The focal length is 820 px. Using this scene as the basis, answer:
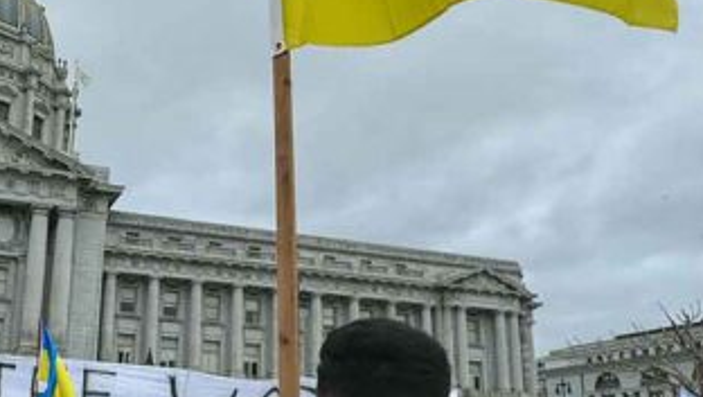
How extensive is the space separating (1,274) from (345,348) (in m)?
57.4

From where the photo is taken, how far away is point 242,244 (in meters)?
71.3

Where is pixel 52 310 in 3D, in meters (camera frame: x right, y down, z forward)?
(-20.30, 7.62, 53.00)

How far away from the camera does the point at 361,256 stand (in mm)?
78139

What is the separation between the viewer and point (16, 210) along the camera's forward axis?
180 feet

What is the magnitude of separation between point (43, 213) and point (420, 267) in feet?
126

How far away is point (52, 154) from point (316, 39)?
55574mm

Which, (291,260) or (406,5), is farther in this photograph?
(406,5)

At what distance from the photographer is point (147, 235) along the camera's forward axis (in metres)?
66.9

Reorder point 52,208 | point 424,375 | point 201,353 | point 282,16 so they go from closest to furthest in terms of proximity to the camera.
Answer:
point 424,375, point 282,16, point 52,208, point 201,353

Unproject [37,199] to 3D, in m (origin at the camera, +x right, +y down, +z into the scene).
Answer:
(-22.01, 0.04, 54.64)

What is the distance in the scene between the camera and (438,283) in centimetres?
7982

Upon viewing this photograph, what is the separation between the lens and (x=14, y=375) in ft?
50.5

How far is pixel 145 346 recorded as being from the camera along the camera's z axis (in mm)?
64053

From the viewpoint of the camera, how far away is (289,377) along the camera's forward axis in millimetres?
3044

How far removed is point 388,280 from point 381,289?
1077mm

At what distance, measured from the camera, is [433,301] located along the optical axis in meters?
79.7

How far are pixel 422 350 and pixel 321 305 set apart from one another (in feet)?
241

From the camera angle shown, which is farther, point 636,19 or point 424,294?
point 424,294

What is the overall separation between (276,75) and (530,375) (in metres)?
83.1

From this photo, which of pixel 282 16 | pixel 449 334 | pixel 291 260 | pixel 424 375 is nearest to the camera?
pixel 424 375

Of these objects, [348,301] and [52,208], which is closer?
[52,208]

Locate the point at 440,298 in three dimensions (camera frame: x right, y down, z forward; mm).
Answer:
(8140, 9616, 80257)
